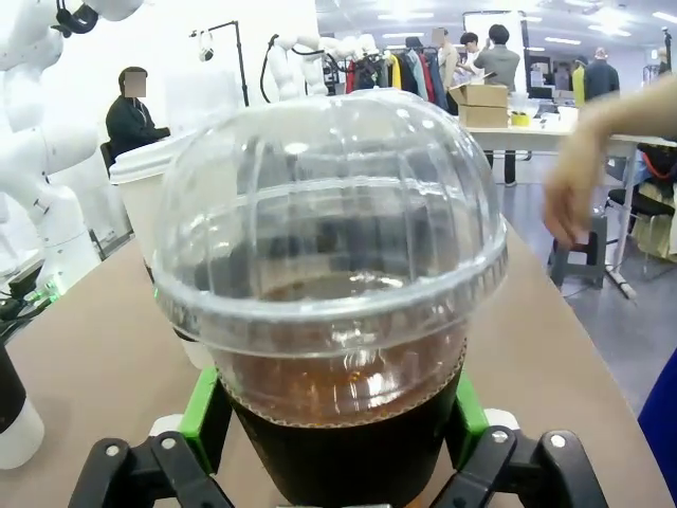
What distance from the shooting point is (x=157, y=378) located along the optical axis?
27.0 centimetres

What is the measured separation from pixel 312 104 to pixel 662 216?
280.5 cm

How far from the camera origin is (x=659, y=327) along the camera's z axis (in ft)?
4.655

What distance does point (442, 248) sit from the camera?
0.222 ft

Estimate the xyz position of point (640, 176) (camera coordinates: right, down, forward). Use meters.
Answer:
(2.142, -0.630, 2.072)

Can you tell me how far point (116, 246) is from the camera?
3201mm

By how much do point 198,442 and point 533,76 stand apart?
20.883ft

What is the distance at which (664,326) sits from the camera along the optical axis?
1.411 metres

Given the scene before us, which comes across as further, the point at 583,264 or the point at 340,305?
the point at 583,264

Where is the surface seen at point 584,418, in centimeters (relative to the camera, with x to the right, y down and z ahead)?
(15.0, 9.4, 18.8)

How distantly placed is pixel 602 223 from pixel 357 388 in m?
2.192

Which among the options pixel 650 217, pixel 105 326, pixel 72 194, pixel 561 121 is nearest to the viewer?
pixel 105 326

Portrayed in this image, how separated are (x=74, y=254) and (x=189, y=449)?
0.754m

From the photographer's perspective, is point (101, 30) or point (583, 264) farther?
point (101, 30)

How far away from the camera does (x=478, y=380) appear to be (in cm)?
23.7

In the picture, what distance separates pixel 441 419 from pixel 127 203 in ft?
0.687

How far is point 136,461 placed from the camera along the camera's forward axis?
8.5 cm

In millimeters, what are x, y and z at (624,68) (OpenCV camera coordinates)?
(4557, -3135, 4292)

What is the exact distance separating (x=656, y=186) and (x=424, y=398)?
9.549 feet

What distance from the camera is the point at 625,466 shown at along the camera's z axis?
0.148m

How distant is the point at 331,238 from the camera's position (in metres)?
0.067

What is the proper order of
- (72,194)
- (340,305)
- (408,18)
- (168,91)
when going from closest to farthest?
(340,305)
(72,194)
(168,91)
(408,18)

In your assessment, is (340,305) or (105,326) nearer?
(340,305)
